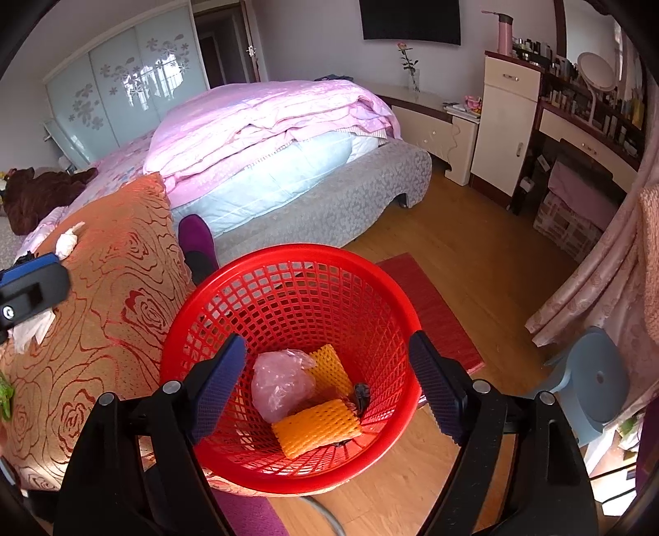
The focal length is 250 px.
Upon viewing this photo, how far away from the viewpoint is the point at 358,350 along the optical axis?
29.5 cm

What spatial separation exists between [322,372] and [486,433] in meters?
0.273

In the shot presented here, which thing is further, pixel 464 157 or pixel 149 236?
pixel 464 157

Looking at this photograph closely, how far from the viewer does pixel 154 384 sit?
0.463 ft

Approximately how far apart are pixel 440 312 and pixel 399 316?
230mm

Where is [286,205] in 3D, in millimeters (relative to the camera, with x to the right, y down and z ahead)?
(-132, -213, 795)

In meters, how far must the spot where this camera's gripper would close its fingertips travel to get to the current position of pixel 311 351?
0.221

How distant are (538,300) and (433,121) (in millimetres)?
1063

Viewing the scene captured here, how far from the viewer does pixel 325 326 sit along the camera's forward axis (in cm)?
30.5

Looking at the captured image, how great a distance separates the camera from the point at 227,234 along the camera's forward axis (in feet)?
2.425

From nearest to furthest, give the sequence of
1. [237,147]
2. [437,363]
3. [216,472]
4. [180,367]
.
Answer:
[437,363] → [216,472] → [180,367] → [237,147]

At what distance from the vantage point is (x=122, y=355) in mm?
127

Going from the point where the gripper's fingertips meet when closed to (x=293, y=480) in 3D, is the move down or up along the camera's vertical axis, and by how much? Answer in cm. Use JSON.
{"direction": "down", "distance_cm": 8.6}

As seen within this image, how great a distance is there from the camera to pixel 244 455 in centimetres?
16.0

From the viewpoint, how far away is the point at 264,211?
77.4 cm

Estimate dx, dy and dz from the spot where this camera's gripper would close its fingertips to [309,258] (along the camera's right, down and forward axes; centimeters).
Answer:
(-1.7, -4.9, 10.8)

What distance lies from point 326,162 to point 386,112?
0.359 meters

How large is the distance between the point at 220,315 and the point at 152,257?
113 mm

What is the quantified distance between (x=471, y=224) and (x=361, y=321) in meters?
1.030

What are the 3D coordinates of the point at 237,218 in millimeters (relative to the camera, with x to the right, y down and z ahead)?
(-278, -164, 744)

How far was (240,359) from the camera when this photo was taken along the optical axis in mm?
105

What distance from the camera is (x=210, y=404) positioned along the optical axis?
73 millimetres

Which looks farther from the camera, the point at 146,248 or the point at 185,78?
the point at 185,78

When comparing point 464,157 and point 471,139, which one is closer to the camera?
point 471,139

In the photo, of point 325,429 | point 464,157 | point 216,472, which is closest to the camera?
point 216,472

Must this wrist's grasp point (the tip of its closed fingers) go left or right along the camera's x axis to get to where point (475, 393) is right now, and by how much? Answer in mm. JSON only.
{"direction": "right", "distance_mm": 47}

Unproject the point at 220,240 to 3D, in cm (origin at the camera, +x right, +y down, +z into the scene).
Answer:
(-32.3, -9.5, 72.4)
